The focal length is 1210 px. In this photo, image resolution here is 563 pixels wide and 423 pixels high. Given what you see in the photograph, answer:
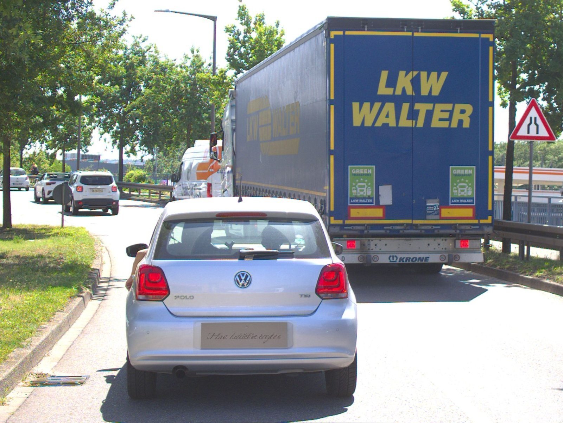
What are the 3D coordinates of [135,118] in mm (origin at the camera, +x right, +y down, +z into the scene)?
(-8435, -5307, 69582)

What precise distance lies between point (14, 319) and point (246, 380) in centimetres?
503

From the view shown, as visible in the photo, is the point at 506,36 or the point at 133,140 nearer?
the point at 506,36

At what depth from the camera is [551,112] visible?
23.8 meters

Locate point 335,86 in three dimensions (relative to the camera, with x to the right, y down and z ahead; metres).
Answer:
(0.80, -1.85, 18.02)

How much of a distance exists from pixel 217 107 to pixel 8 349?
47503 mm

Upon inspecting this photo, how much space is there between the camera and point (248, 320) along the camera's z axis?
808cm

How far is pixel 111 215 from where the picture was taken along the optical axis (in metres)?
44.5

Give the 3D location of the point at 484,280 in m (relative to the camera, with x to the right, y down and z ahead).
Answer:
(3.27, 1.10, 19.39)

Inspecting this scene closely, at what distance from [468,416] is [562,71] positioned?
14.2m

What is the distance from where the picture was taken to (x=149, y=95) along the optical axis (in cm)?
6865

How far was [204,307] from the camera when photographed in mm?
8109

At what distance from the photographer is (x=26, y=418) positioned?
8.09 meters

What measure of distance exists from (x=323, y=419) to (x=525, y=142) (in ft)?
44.0

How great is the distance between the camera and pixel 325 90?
1863 centimetres

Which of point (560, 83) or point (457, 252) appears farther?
point (560, 83)

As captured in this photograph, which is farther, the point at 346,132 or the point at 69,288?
the point at 346,132

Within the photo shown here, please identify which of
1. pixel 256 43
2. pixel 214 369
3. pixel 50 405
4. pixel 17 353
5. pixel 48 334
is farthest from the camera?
pixel 256 43

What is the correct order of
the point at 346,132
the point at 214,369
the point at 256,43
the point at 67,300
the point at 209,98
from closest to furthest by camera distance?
the point at 214,369
the point at 67,300
the point at 346,132
the point at 256,43
the point at 209,98

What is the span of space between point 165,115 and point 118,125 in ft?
47.3

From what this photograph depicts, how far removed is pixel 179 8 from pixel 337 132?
3685 cm

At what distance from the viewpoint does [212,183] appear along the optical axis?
4029 cm

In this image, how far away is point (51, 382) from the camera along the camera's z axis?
955 centimetres
